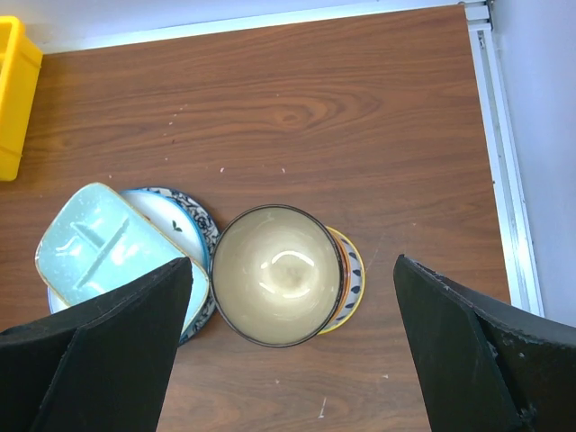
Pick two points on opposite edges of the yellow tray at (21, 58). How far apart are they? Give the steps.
Physical size ~ 19.0 cm
Opposite edges: (21, 22), (21, 155)
Size in the image = 155 - 22 = 133 px
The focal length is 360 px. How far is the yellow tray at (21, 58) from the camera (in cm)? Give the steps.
Distance from the camera = focal length * physical size / size in the image = 360 * 19.0 / 133 = 51.4 cm
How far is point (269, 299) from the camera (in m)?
0.365
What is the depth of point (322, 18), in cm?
52.5
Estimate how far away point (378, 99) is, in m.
0.484
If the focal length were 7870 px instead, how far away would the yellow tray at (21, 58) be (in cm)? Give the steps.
Distance from the camera = focal length * physical size / size in the image = 7870 * 19.0 / 133 = 1124.3 cm
